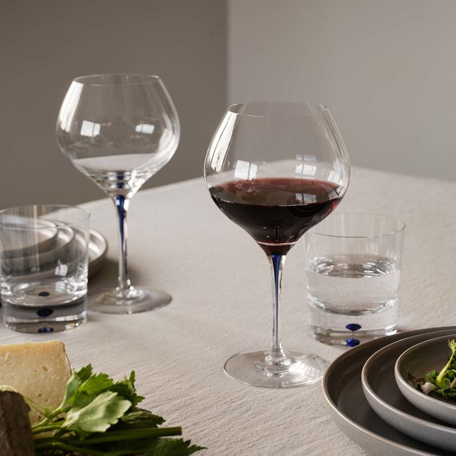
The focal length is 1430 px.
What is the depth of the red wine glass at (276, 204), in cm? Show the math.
Edge pixels: (276, 100), (276, 387)
Physical size ≈ 23.2 cm
Size in pixels = 387 - 100 = 287 px
Distance = focal length × physical size / size in pixels = 1430 × 23.2 / 287 = 115.6 cm
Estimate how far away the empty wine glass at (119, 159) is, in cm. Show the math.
Edge pixels: (118, 73), (118, 314)
Physical size ≈ 22.8 cm
Size in pixels = 314 - 73 = 241 px
Distance = focal length × physical size / size in pixels = 1430 × 22.8 / 241 = 135.3 cm
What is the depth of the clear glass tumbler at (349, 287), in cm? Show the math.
Edge pixels: (353, 212), (353, 347)
Physical size ≈ 11.7 cm
Size in pixels = 347 - 212 = 135 px
Distance = focal length × physical size / size in pixels = 1430 × 11.7 / 135 = 123.9 cm
